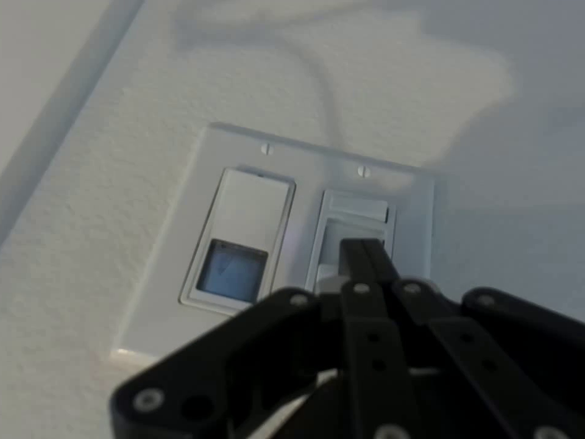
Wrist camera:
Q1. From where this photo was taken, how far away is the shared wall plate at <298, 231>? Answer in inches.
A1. About 7 inches

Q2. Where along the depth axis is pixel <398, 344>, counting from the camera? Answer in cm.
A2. About 10 centimeters

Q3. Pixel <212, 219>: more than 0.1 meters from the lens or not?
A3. Yes

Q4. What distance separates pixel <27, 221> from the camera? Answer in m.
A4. About 0.18 meters

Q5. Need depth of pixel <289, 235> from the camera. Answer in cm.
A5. About 19 centimeters

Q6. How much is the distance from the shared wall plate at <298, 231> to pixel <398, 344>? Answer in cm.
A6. About 10 centimeters

